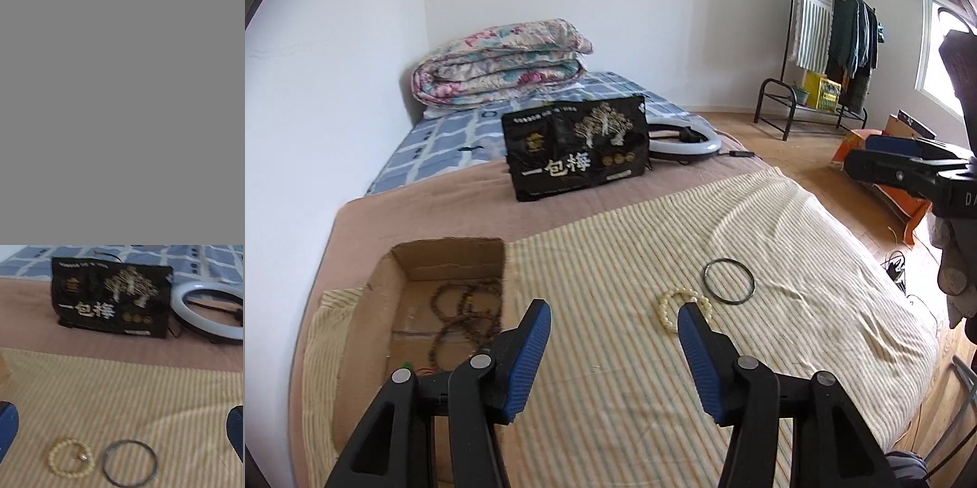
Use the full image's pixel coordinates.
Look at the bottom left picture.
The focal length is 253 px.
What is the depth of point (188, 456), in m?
0.299
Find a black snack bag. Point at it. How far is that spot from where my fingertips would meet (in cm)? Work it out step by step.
Where the fingertips would meet: pixel (122, 399), depth: about 12.9 cm
Black snack bag: pixel (112, 302), depth: about 47.8 cm
Forward = object depth - fingertip depth = 47.8 - 12.9 = 34.9 cm
Right of the fingertips: about -1.5 cm
Down from the fingertips: about -8.9 cm
Distance = sqrt(forward^2 + right^2 + down^2) = sqrt(34.9^2 + (-1.5)^2 + (-8.9)^2) = 36.0 cm
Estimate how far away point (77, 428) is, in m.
0.337
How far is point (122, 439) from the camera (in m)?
0.324
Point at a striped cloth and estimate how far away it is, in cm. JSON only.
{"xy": [159, 398], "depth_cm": 37.8}
